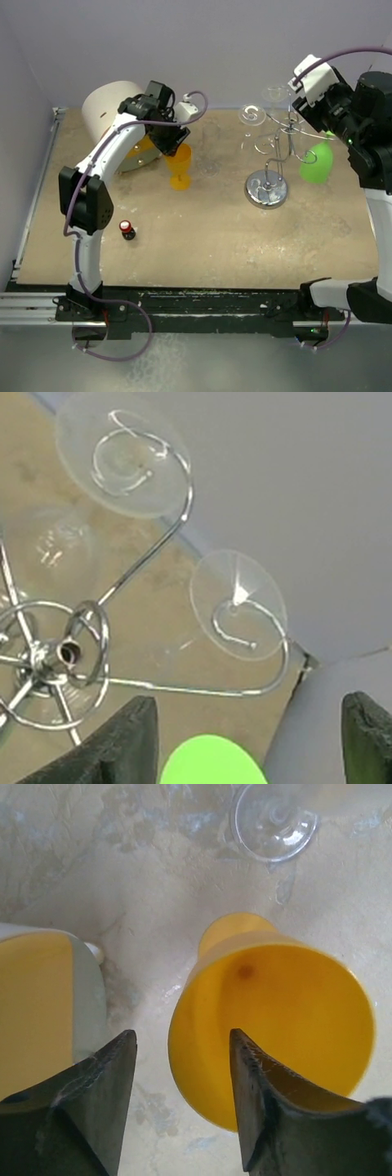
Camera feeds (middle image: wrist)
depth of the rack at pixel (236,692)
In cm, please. 73.9 centimetres, roughly.
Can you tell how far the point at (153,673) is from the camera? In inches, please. 27.2 inches.
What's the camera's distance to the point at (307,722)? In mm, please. I'd estimate 781 millimetres.
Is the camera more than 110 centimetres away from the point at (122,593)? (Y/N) N.
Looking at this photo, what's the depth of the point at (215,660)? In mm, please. Around 747 millimetres.
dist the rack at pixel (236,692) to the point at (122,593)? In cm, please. My estimate is 17.5 centimetres.
